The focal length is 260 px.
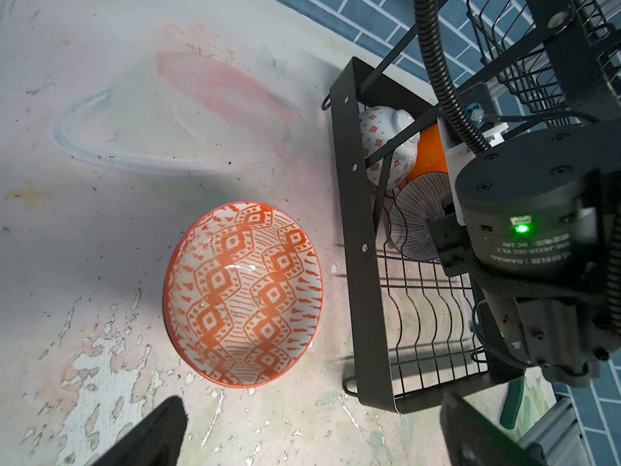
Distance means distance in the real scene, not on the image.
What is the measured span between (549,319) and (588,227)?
2.06 inches

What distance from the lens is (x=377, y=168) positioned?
370 millimetres

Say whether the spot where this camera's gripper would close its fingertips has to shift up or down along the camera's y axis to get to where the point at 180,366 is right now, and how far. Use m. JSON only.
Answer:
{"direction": "down", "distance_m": 0.050}

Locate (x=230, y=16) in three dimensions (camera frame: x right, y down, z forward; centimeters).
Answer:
(-10.8, -27.2, 37.8)

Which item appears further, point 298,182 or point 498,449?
point 298,182

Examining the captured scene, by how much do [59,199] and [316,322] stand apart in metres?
0.229

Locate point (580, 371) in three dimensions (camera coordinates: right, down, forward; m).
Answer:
(0.156, 0.074, 0.144)

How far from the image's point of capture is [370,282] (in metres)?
0.275

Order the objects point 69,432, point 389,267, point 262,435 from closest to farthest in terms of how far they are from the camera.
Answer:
point 69,432 < point 262,435 < point 389,267

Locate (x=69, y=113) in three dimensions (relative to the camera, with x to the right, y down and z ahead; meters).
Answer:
(-0.212, -0.098, 0.240)

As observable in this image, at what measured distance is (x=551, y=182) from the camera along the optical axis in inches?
4.33

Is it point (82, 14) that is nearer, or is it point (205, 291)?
point (205, 291)

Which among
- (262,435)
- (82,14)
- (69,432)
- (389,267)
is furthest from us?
(389,267)

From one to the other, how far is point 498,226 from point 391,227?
0.279 meters

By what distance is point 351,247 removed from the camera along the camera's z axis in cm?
31.1

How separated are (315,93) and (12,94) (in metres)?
0.334

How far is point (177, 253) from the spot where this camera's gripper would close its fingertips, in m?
0.107

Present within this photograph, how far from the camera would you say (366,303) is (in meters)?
0.276

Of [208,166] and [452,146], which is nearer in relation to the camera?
[452,146]

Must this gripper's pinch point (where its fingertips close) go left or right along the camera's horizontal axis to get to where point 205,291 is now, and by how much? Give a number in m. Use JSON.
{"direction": "left", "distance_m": 0.081}

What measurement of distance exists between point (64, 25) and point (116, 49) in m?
0.040

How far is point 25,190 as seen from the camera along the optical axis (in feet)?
0.679

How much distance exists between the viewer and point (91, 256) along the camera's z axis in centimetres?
21.4

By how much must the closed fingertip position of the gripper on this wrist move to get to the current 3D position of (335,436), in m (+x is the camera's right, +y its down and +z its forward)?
(0.029, 0.149, 0.179)

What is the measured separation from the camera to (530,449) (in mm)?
427

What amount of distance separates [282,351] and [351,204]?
0.185 meters

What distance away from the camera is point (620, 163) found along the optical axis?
0.326 ft
